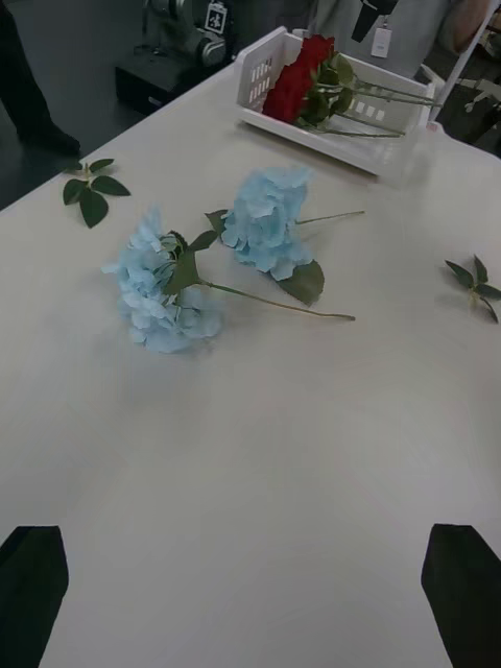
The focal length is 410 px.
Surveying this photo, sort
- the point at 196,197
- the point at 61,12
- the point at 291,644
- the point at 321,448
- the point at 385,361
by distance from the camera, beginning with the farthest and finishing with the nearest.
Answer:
the point at 61,12 > the point at 196,197 > the point at 385,361 > the point at 321,448 > the point at 291,644

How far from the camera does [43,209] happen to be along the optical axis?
22.20 inches

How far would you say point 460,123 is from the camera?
300.4cm

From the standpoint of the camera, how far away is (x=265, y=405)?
0.448 metres

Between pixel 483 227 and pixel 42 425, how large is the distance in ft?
2.653

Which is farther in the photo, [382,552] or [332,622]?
[382,552]

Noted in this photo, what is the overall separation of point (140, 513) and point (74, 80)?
2.733 meters

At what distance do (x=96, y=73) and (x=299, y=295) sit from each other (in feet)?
8.667

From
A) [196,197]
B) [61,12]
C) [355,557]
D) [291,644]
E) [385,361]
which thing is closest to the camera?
[291,644]

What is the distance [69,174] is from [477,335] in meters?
0.651

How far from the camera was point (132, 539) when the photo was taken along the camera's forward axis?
1.127 ft

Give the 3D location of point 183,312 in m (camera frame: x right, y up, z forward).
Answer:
(-0.077, 0.026, 0.488)

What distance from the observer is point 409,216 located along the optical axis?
2.445ft

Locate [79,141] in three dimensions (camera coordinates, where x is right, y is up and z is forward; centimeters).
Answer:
(-83.2, 95.6, 200.7)

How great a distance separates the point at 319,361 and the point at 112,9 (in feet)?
12.609

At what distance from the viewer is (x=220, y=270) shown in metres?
0.560

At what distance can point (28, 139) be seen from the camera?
6.025 ft

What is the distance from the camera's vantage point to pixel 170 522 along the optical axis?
0.358 meters

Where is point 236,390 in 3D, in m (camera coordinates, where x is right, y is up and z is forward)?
(-0.013, -0.062, 0.451)

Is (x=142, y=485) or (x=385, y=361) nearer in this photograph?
(x=142, y=485)

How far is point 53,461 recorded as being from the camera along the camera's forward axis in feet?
1.208

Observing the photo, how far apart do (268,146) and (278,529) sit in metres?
0.693

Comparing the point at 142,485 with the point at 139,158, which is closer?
the point at 142,485
